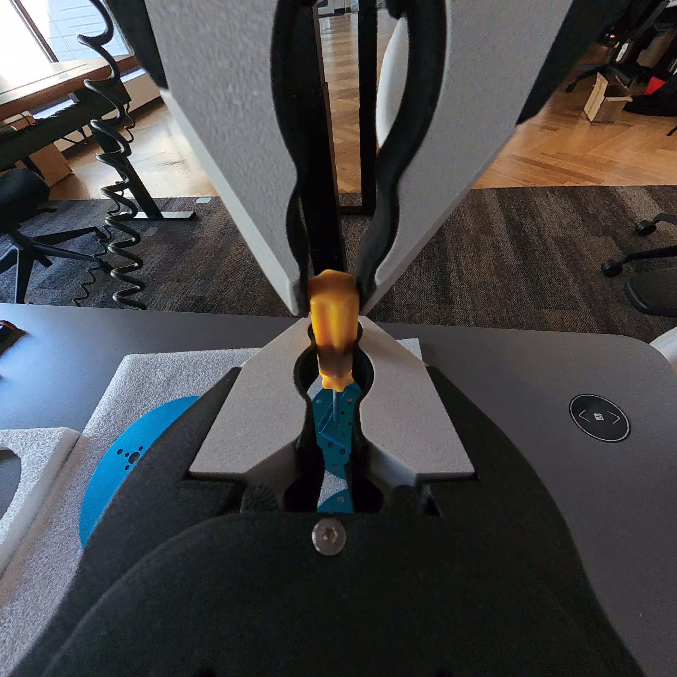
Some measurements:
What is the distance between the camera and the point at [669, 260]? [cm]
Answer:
121.2 cm.
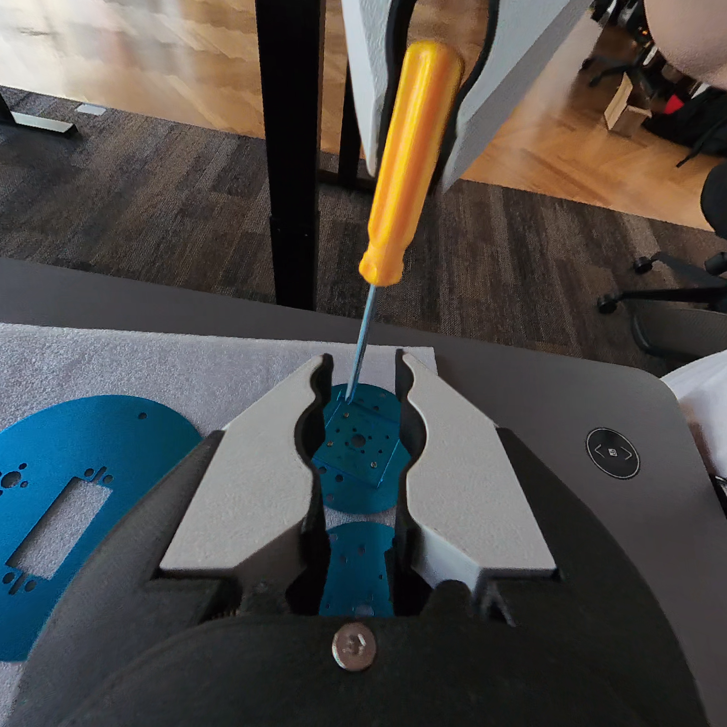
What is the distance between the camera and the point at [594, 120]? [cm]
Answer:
258.2 cm.
